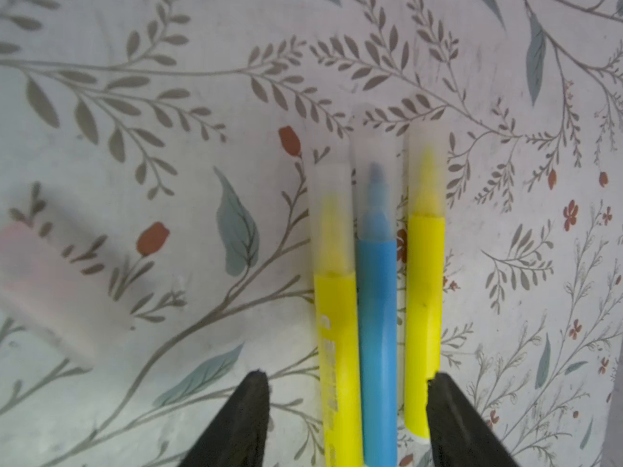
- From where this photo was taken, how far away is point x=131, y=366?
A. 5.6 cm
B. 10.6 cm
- B
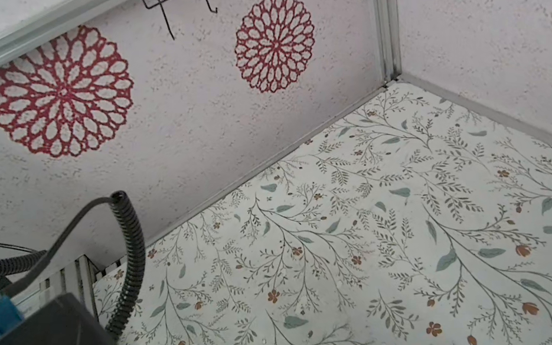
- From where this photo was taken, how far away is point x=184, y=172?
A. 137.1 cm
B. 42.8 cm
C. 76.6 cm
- C
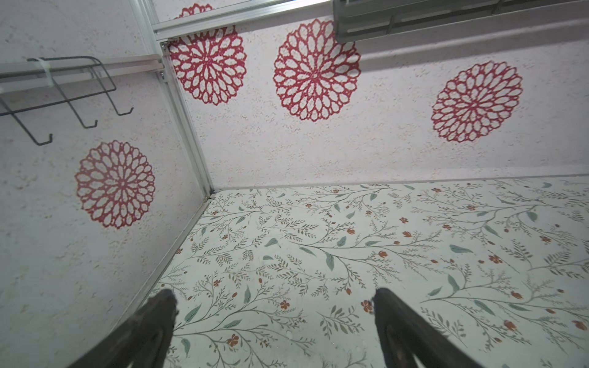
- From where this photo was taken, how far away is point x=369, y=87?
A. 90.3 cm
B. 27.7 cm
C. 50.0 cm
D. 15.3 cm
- C
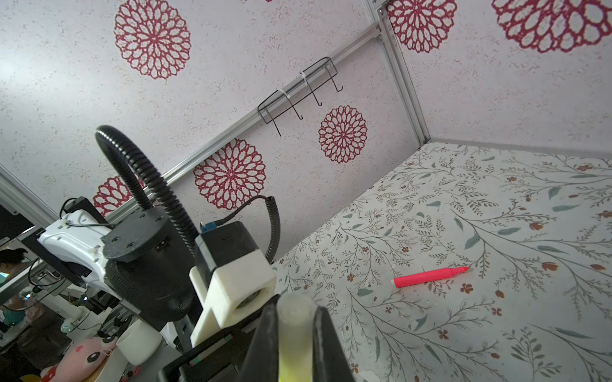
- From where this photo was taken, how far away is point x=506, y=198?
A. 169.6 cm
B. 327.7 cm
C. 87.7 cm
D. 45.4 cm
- D
